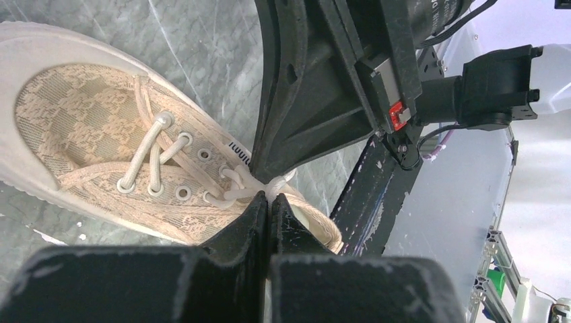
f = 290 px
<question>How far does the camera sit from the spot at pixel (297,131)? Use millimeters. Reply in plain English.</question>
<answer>The spot at pixel (297,131) has a depth from the camera of 162 millimetres.</answer>
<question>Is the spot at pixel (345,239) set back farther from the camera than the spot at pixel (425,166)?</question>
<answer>Nope</answer>
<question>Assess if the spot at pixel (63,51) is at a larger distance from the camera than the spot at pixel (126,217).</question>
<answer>Nope</answer>
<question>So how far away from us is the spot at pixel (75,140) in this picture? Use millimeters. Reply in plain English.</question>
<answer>The spot at pixel (75,140) lies at roughly 155 millimetres from the camera.</answer>
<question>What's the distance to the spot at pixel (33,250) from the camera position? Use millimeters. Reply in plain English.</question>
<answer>The camera depth at the spot at pixel (33,250) is 172 millimetres.</answer>
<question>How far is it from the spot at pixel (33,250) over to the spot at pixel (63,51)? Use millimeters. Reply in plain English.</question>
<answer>The vector from the spot at pixel (33,250) to the spot at pixel (63,51) has a length of 120 millimetres.</answer>
